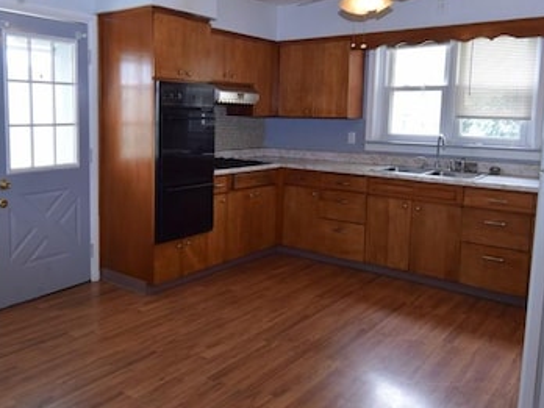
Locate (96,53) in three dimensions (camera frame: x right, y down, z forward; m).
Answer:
(-1.44, -1.23, 3.87)

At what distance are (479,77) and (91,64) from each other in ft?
11.1

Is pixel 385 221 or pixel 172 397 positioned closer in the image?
pixel 172 397

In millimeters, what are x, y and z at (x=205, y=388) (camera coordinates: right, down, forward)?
(-361, 958, 2676)

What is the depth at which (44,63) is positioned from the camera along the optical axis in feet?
11.6

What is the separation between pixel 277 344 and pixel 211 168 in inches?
63.6

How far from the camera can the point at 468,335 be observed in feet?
11.6

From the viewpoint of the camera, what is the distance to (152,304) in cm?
374

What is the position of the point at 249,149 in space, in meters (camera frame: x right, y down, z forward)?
(-0.28, -0.63, 5.64)

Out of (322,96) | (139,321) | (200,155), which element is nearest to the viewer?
(139,321)

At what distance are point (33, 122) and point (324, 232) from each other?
2.78 meters

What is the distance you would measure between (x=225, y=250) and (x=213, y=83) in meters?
1.52

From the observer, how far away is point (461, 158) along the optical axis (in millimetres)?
4762

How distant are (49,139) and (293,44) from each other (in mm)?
2780

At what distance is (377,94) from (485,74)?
98 cm

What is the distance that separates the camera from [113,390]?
8.49ft

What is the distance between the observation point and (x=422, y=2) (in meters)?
4.60

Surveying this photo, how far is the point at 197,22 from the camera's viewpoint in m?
3.95

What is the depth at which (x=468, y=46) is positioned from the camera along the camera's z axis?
4.62 m

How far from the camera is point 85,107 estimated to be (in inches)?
151

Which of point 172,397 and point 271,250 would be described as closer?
point 172,397

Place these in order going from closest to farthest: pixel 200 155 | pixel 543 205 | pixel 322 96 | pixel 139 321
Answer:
pixel 543 205 < pixel 139 321 < pixel 200 155 < pixel 322 96

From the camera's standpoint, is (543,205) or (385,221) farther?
(385,221)
